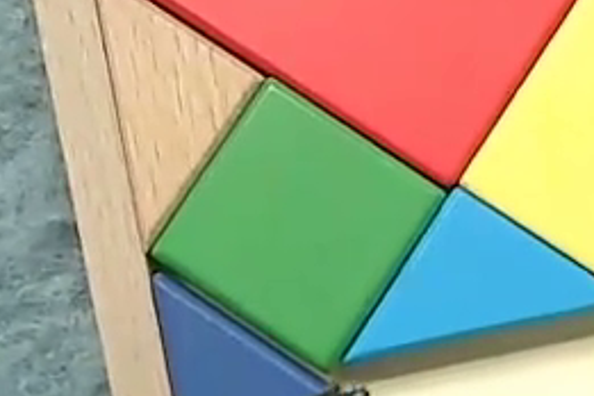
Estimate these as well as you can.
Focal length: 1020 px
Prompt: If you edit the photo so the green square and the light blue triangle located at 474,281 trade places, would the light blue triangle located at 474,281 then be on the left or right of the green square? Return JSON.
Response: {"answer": "left"}

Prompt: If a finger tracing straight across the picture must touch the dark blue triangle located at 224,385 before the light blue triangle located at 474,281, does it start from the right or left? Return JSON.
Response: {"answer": "left"}

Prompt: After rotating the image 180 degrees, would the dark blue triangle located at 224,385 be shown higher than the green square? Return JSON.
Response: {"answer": "yes"}

